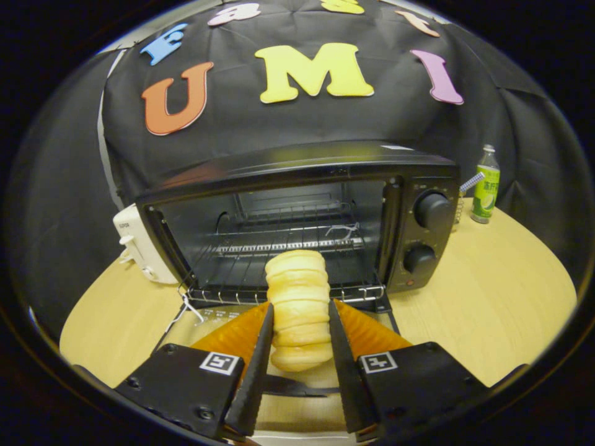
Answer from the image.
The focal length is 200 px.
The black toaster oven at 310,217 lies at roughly 0.378 metres from the camera.
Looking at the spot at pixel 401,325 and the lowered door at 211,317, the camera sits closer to the spot at pixel 401,325.
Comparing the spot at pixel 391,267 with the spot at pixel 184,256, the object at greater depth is the spot at pixel 184,256.
